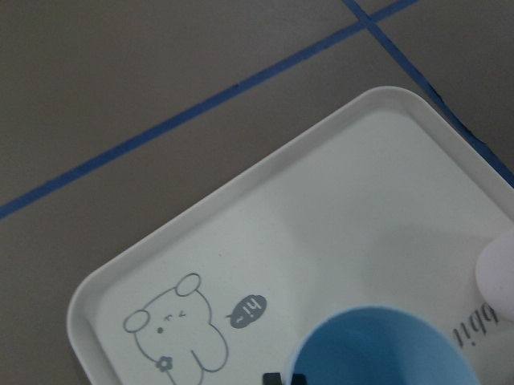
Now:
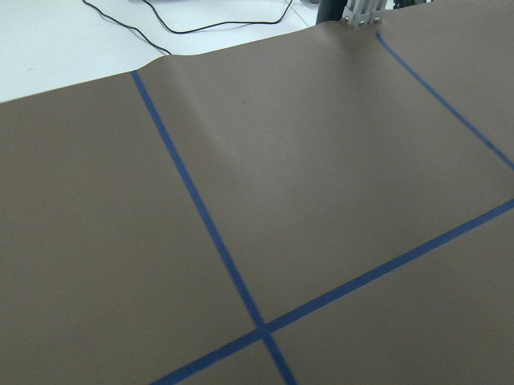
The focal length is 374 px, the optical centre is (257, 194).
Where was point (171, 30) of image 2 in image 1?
out of view
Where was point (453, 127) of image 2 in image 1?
out of view
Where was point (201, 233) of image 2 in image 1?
out of view
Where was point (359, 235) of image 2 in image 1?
out of view
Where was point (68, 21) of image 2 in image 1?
out of view
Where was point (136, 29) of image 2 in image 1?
out of view
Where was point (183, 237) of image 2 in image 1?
out of view
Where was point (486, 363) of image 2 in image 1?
out of view
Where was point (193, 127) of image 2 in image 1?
out of view
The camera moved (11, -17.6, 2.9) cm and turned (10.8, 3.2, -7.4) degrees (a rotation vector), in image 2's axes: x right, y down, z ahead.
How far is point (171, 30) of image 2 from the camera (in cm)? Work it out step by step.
Same point in image 1: out of view, so can't triangulate
Depth ≈ 76.7 cm
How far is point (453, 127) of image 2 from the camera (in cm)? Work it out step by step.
Same point in image 1: out of view, so can't triangulate
Depth ≈ 52.5 cm
